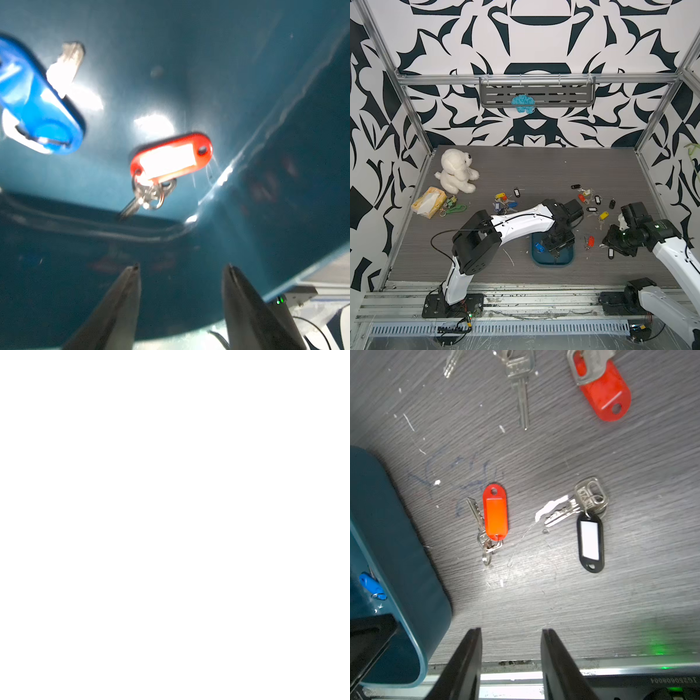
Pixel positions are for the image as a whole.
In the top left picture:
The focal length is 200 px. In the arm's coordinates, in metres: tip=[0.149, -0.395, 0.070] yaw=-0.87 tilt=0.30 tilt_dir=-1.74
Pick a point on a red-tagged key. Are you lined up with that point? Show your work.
Red-tagged key: pixel (171, 159)
Going straight down, the gripper lands at: (162, 200)
Offset right in the picture ≈ 0.007 m
Offset up in the picture ≈ 0.033 m
Picture right, in the arm's axes = (cos(yaw), sin(yaw)) = (cos(-0.87), sin(-0.87)) = (0.645, -0.764)
Picture up, in the arm's axes = (-sin(yaw), cos(yaw)) = (0.764, 0.645)
Move = offset right × picture right + offset up × picture up = 0.007 × (0.645, -0.764) + 0.033 × (0.764, 0.645) = (0.030, 0.016) m
Goal = tip + move = (0.149, -0.395) + (0.030, 0.016) = (0.179, -0.379) m
Length of the move = √(0.030² + 0.016²) = 0.034 m
Lined up (within 0.02 m)? 0.034 ≥ 0.02, so no
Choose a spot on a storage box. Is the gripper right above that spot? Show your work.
Storage box: pixel (332, 135)
Going straight down, the gripper lands at: (162, 200)
Offset right in the picture ≈ 0.076 m
Offset up in the picture ≈ 0.054 m
Picture right, in the arm's axes = (cos(yaw), sin(yaw)) = (cos(-0.87), sin(-0.87)) = (0.645, -0.764)
Picture up, in the arm's axes = (-sin(yaw), cos(yaw)) = (0.764, 0.645)
Move = offset right × picture right + offset up × picture up = 0.076 × (0.645, -0.764) + 0.054 × (0.764, 0.645) = (0.090, -0.023) m
Goal = tip + move = (0.149, -0.395) + (0.090, -0.023) = (0.239, -0.418) m
Length of the move = √(0.090² + (-0.023)²) = 0.093 m
Lined up (within 0.02 m)? 0.093 ≥ 0.02, so no
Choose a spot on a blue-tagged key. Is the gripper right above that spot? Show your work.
Blue-tagged key: pixel (25, 93)
Going straight down, the gripper lands at: (162, 200)
Offset right in the picture ≈ -0.052 m
Offset up in the picture ≈ 0.072 m
Picture right, in the arm's axes = (cos(yaw), sin(yaw)) = (cos(-0.87), sin(-0.87)) = (0.645, -0.764)
Picture up, in the arm's axes = (-sin(yaw), cos(yaw)) = (0.764, 0.645)
Move = offset right × picture right + offset up × picture up = -0.052 × (0.645, -0.764) + 0.072 × (0.764, 0.645) = (0.021, 0.086) m
Goal = tip + move = (0.149, -0.395) + (0.021, 0.086) = (0.170, -0.309) m
Length of the move = √(0.021² + 0.086²) = 0.089 m
Lined up (within 0.02 m)? 0.089 ≥ 0.02, so no
